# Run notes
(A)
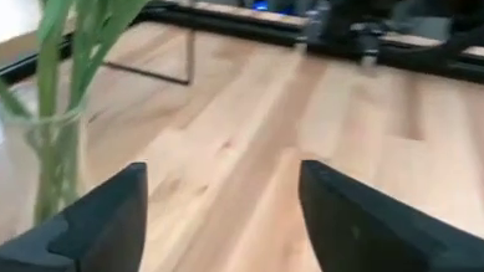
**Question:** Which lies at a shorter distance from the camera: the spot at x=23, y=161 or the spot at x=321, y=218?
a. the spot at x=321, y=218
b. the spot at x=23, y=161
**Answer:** a

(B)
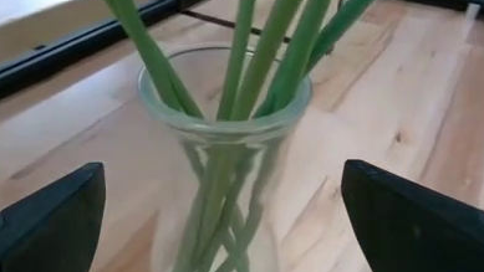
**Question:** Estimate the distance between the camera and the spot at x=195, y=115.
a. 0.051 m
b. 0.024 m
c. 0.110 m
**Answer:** c

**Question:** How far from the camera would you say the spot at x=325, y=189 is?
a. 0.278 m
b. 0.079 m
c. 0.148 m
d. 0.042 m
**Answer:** a

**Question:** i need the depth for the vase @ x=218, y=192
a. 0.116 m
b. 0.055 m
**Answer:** a

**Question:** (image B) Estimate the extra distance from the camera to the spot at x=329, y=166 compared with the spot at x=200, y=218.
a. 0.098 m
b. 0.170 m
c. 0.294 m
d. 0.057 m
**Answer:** b

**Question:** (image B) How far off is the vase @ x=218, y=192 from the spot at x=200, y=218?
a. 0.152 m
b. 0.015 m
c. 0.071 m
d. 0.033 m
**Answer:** b

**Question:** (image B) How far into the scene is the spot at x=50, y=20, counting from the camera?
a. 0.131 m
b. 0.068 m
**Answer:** a

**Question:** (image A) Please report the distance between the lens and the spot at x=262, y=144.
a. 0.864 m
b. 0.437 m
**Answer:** b

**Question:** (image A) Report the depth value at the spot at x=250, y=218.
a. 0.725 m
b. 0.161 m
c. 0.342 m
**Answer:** c

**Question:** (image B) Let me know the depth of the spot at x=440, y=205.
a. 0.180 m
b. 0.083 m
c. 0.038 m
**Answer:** b

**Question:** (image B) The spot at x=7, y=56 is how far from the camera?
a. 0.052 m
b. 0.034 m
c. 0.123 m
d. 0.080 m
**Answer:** c

